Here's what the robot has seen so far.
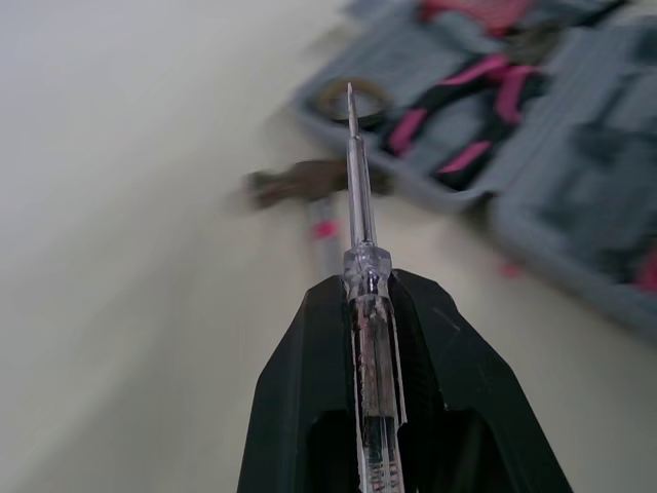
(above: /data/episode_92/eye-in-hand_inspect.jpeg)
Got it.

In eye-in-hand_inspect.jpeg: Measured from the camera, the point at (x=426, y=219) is 192 millimetres away.
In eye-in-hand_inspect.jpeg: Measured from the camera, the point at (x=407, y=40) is 245 millimetres away.
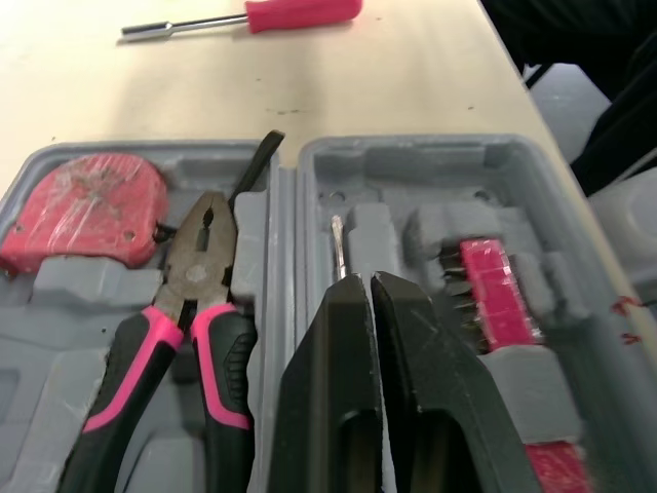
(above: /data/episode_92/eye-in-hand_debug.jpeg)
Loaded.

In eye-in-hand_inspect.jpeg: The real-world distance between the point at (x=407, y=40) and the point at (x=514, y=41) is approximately 66 millimetres.
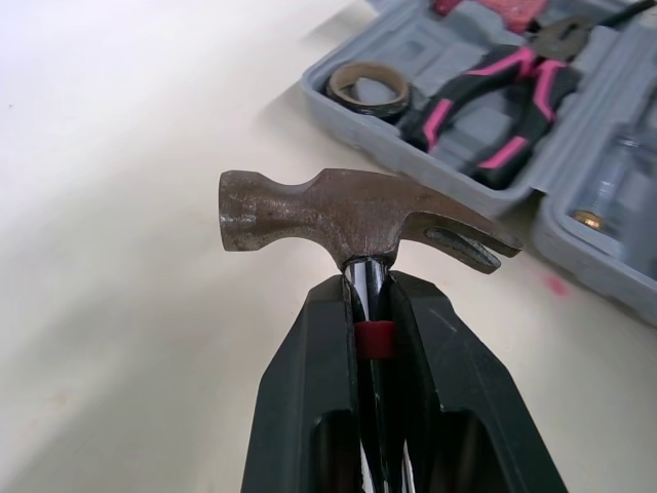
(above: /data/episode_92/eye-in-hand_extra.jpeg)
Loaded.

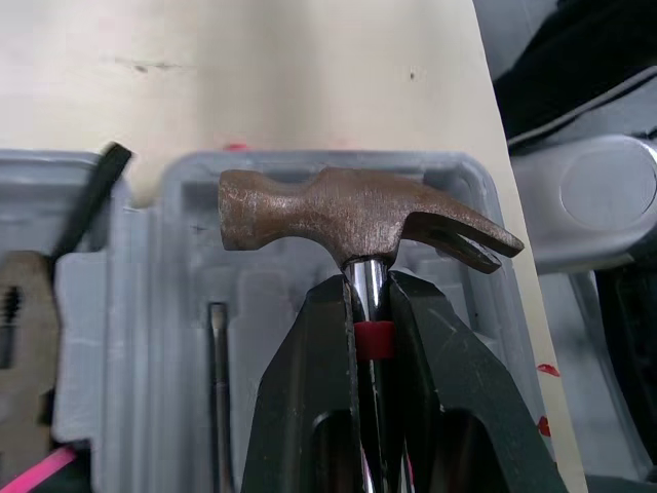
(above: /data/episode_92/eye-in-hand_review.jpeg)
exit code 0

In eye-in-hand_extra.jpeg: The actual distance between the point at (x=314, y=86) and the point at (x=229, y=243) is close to 121 millimetres.
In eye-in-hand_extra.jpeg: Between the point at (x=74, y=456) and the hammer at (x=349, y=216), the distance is 109 millimetres.
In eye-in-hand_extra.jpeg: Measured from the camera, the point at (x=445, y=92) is 191 millimetres away.
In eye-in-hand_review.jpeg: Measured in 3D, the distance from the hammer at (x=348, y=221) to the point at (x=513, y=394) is 51 millimetres.
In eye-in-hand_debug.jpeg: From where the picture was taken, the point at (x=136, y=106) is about 230 millimetres away.
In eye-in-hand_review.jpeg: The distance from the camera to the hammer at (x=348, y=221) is 96 millimetres.
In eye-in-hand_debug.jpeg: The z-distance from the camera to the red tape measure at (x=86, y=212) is 166 millimetres.
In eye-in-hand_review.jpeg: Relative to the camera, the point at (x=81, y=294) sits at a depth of 115 millimetres.
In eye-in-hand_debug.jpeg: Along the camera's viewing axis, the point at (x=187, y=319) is 149 millimetres out.
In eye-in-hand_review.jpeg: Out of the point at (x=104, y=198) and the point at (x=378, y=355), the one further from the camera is the point at (x=104, y=198).
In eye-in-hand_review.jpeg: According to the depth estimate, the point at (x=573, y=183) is 277 millimetres from the camera.
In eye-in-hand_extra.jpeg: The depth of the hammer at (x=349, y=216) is 100 millimetres.
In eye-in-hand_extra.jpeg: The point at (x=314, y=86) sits 195 millimetres from the camera.
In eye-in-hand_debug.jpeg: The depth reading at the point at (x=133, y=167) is 182 millimetres.
